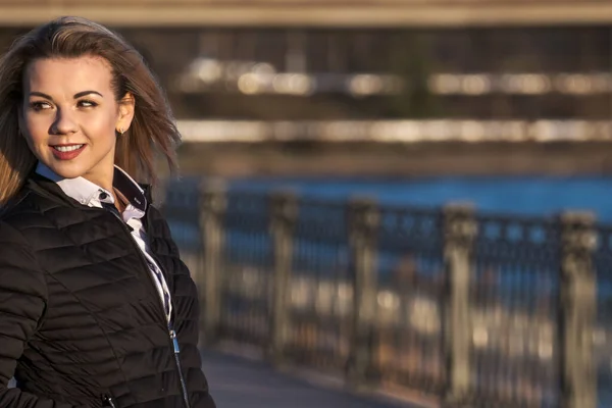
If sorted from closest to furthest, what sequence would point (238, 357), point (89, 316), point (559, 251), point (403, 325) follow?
point (89, 316), point (559, 251), point (403, 325), point (238, 357)

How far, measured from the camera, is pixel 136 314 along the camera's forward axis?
13.5 feet

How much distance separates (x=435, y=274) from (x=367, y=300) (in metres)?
1.54

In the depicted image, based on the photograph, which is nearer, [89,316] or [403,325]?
[89,316]

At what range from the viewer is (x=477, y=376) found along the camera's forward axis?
43.9 feet

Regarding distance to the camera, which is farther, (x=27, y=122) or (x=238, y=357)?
(x=238, y=357)

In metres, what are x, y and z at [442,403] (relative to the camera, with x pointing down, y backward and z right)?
(1.08, -13.75, 0.74)

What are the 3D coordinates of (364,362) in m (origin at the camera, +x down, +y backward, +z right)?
(0.96, -15.36, 0.35)

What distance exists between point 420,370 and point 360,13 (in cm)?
6379

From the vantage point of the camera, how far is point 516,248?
12251 millimetres

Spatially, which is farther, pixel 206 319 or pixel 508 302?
pixel 206 319

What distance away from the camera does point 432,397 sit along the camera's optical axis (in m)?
14.2

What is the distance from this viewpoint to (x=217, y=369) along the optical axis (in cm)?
1713

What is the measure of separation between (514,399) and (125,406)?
8.75 m

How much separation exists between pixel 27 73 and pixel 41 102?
0.24ft

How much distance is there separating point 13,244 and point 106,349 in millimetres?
230

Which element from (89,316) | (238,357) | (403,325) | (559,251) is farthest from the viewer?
(238,357)

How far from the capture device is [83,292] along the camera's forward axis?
4.03 meters

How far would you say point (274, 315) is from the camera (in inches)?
684

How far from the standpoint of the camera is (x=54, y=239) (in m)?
4.07

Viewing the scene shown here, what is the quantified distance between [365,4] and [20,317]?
74.4 m

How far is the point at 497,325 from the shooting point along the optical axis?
511 inches

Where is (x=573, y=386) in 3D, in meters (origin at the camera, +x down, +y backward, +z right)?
(0.85, -11.89, 1.25)
